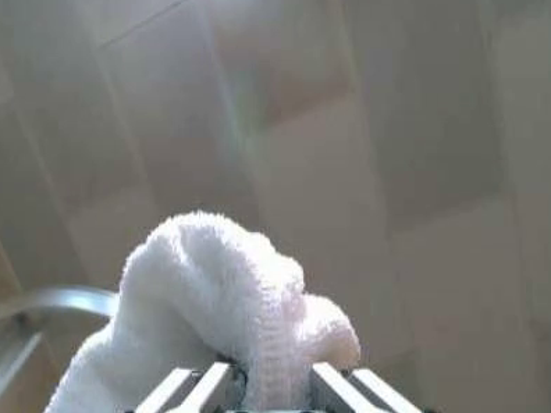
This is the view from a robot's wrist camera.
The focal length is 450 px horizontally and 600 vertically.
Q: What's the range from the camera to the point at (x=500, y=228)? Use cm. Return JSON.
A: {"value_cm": 114.4}
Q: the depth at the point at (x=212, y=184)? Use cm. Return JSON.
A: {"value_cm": 125.6}
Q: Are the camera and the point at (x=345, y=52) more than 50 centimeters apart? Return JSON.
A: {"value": true}
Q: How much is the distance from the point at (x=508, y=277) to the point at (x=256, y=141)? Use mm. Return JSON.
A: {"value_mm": 688}
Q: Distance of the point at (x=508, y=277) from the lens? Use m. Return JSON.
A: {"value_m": 1.180}
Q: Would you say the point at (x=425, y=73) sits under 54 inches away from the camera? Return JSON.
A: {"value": true}
